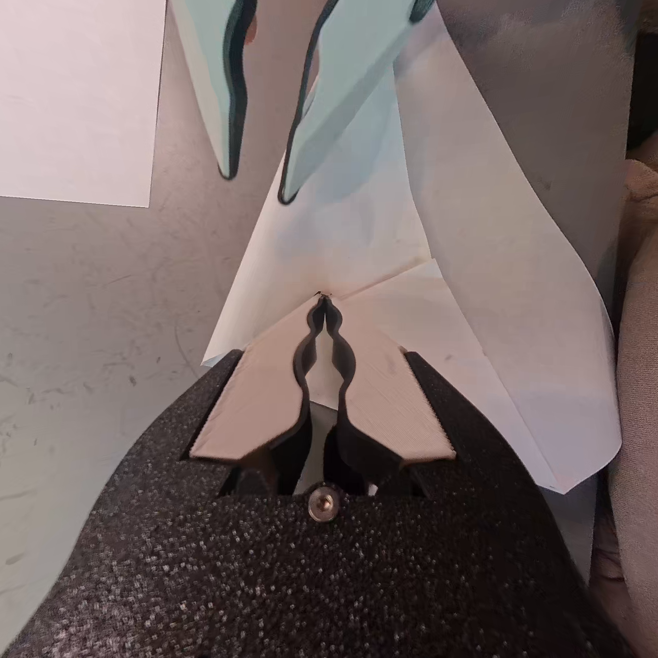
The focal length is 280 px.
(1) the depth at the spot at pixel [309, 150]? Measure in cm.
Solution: 9.9 centimetres.
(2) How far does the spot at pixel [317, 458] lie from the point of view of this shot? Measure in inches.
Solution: 5.8 inches.
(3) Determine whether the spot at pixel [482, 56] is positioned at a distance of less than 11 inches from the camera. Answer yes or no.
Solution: Yes.
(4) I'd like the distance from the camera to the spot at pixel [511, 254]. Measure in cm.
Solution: 16.3 centimetres.
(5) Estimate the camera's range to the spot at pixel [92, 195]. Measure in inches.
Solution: 5.8 inches.
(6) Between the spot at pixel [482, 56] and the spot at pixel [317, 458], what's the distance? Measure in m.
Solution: 0.258 metres.
